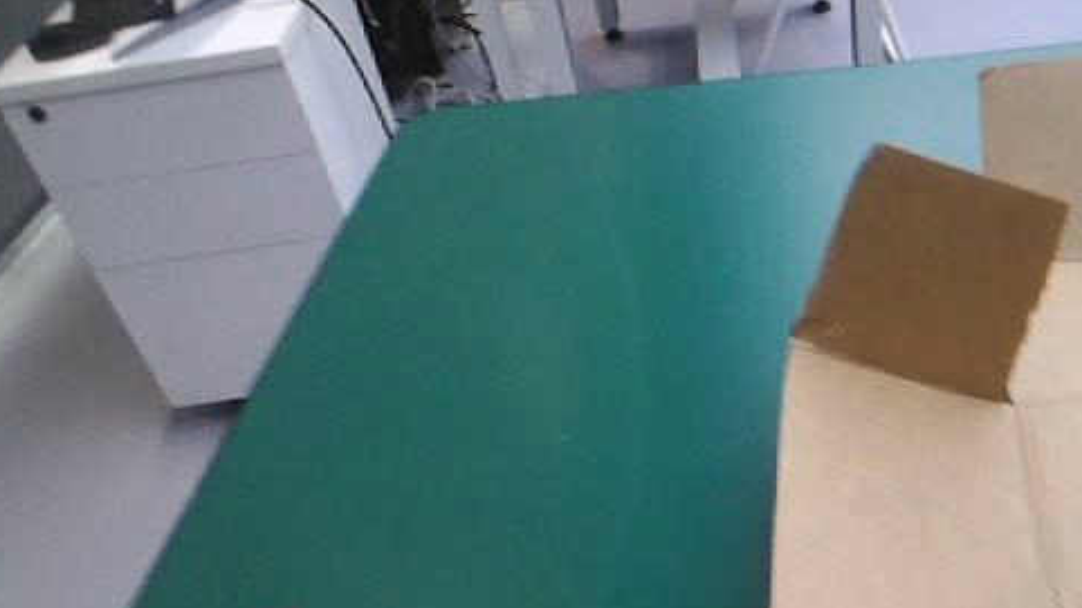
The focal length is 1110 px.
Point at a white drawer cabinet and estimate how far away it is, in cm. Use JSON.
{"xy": [187, 178], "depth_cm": 160.2}
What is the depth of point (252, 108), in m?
1.540
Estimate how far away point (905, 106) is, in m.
0.688
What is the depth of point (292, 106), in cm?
154.2
